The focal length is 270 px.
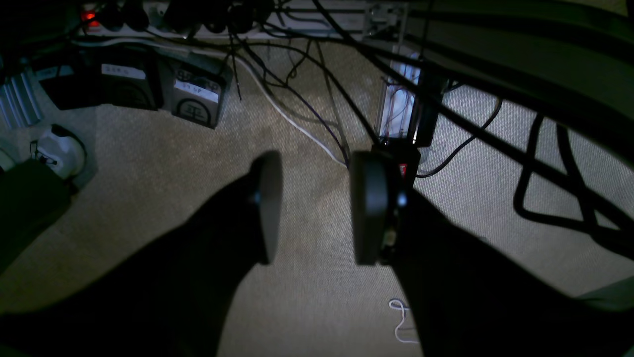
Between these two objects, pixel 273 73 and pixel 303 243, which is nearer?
pixel 273 73

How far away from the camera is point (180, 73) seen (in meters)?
0.542

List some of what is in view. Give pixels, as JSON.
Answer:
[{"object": "power strip", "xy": [151, 14]}]

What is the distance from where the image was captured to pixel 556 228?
0.683 metres

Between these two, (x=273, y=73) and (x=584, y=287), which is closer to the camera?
(x=273, y=73)

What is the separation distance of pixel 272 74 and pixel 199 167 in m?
0.299

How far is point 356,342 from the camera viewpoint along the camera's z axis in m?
0.974

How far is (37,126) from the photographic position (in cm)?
63.9

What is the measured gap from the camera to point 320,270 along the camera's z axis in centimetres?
79.8

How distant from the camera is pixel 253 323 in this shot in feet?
3.056

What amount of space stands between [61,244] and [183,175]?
0.510m

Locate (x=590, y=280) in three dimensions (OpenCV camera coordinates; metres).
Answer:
(0.794, 0.294, 0.781)

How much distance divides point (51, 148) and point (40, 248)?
40.2 cm

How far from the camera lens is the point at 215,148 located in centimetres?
63.7

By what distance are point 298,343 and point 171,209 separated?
2.197ft

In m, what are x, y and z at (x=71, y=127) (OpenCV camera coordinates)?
(-0.597, -0.129, 0.631)

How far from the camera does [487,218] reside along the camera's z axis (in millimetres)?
671
